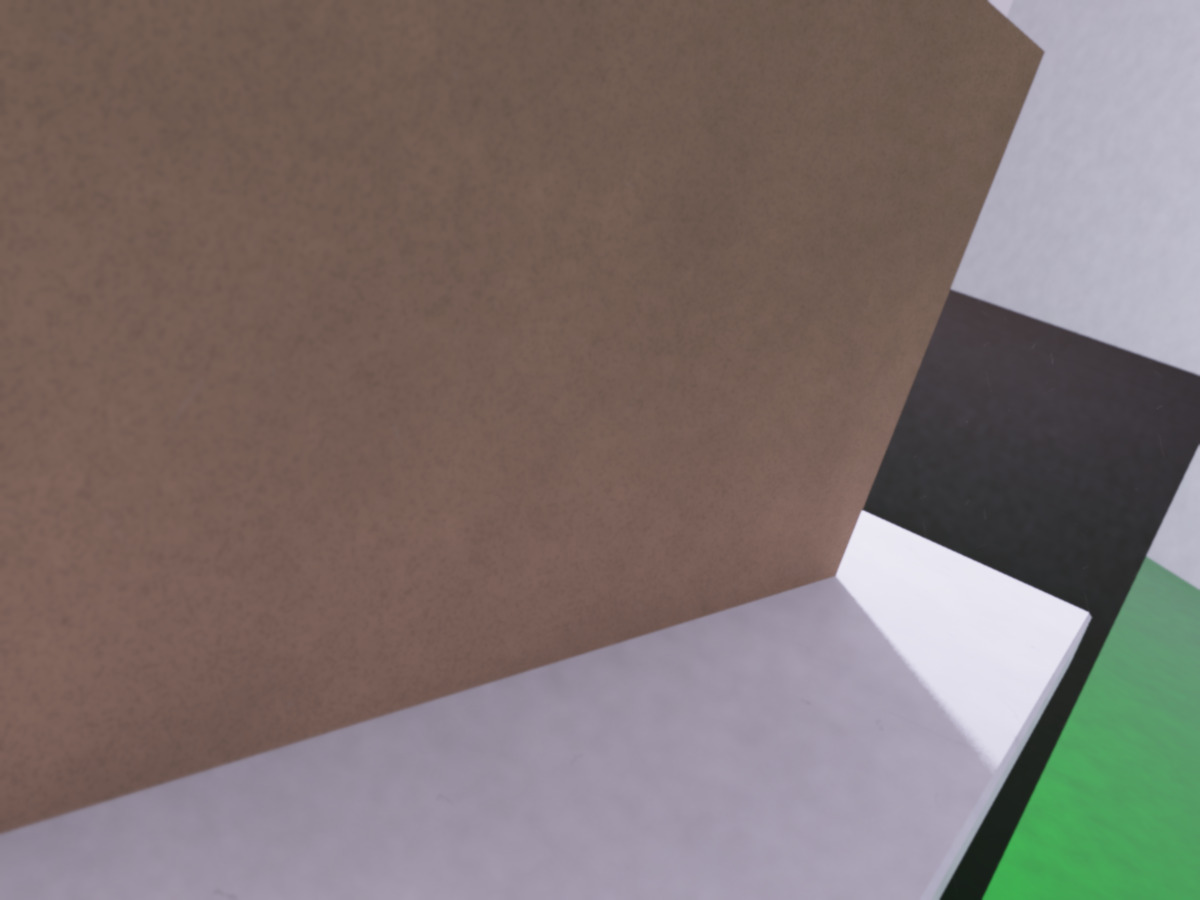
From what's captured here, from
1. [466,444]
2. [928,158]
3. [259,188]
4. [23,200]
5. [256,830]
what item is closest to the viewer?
[23,200]

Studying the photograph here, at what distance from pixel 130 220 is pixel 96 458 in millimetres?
39

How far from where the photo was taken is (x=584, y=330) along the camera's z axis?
271 mm

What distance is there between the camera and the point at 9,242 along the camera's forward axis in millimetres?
159

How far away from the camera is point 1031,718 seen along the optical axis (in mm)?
401

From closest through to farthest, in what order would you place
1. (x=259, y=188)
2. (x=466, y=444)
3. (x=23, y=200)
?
(x=23, y=200) → (x=259, y=188) → (x=466, y=444)

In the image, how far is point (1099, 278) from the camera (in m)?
4.17

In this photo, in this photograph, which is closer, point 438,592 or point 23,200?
point 23,200

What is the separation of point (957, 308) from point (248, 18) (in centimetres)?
67.9

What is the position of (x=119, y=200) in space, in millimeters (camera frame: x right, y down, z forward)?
(-71, -37, 169)

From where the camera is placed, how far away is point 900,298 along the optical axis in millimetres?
412

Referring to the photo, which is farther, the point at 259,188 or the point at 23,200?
the point at 259,188

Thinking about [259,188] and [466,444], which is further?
[466,444]

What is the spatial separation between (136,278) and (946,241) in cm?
32.3

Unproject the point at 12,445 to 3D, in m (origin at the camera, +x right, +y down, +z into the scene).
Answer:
(-0.089, -0.001, 0.171)

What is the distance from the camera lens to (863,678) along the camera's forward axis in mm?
384

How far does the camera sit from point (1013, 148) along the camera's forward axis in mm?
4825

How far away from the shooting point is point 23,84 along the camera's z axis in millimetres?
152

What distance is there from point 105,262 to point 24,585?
55 mm

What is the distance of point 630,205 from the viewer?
265mm

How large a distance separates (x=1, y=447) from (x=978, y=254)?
200.92 inches

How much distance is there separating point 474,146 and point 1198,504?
384.3 cm

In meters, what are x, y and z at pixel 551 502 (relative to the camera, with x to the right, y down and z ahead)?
(-0.012, 0.013, 0.290)
